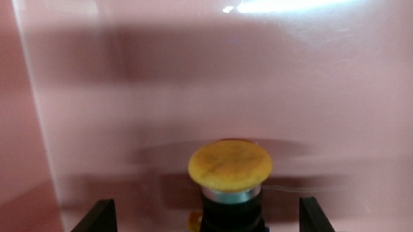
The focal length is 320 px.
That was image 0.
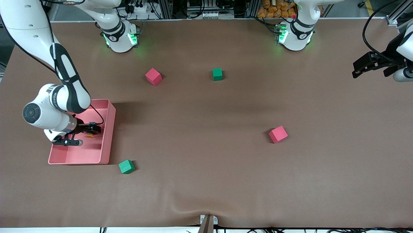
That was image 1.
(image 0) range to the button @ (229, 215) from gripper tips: 0.02 m
